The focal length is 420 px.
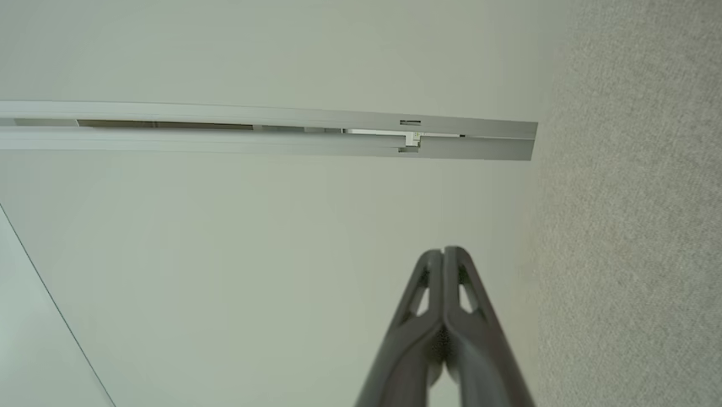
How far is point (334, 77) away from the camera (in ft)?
2.284

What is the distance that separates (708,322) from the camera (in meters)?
0.150

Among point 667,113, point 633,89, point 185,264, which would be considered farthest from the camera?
point 185,264

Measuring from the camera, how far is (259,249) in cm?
88.4

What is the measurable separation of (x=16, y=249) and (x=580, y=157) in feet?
3.391

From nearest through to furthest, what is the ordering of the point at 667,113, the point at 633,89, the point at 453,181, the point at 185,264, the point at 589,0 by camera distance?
the point at 667,113 < the point at 633,89 < the point at 589,0 < the point at 453,181 < the point at 185,264

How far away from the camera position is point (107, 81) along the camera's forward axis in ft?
2.430

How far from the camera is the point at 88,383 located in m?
1.093

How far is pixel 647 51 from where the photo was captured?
20.3cm

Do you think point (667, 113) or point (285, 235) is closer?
point (667, 113)

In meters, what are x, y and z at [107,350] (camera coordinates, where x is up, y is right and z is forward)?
(-0.352, -0.600, 1.071)

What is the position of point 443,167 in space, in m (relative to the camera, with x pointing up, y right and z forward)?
(0.066, 0.152, 0.756)

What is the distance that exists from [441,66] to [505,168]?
8.66 inches

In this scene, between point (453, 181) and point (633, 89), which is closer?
point (633, 89)

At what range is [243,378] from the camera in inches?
42.88

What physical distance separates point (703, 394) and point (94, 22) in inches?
33.31

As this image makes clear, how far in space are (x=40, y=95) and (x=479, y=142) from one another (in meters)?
0.737

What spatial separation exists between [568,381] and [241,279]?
0.764 metres

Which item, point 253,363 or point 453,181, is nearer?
point 453,181

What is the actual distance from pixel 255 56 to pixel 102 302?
664 millimetres

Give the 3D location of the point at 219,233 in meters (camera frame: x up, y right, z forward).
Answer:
(-0.060, -0.273, 0.871)

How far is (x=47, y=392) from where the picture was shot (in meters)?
1.120

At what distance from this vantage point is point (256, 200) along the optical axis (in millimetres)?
826
